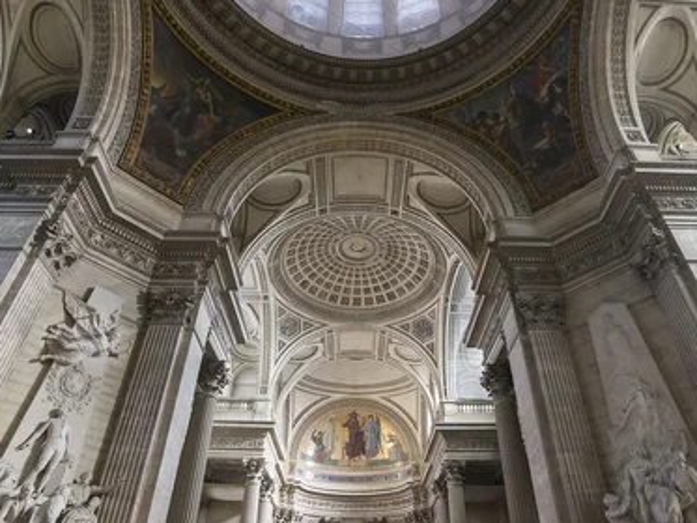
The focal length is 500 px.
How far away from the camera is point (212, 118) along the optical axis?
12034mm

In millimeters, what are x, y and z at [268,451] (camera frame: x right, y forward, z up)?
(-2996, 18834, -7207)

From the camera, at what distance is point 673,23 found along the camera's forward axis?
10539 mm

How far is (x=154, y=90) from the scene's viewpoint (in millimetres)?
11122

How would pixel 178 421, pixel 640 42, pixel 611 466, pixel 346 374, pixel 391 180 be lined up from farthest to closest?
pixel 346 374, pixel 391 180, pixel 640 42, pixel 178 421, pixel 611 466

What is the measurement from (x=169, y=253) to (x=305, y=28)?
7.83 metres

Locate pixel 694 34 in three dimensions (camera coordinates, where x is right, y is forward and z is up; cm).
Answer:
(743, 1045, 485)

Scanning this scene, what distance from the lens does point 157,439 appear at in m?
8.07

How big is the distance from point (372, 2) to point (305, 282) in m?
9.72

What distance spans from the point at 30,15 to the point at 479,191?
1037 centimetres

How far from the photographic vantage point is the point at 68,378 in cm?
779

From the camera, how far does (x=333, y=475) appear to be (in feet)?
77.1

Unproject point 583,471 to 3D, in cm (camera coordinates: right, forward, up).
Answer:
(354, 724, -316)

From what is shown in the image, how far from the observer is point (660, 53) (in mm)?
10844

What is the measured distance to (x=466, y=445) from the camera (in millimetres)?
17463

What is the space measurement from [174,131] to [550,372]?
30.6 feet

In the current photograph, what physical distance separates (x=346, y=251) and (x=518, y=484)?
9.85 meters

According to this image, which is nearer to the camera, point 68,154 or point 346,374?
point 68,154

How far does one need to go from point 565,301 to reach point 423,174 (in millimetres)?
5842

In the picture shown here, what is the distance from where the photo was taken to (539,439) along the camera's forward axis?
7962 mm

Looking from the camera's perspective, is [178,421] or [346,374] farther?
[346,374]

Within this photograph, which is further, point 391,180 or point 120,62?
point 391,180

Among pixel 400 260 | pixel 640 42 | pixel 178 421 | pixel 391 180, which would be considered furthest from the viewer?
pixel 400 260
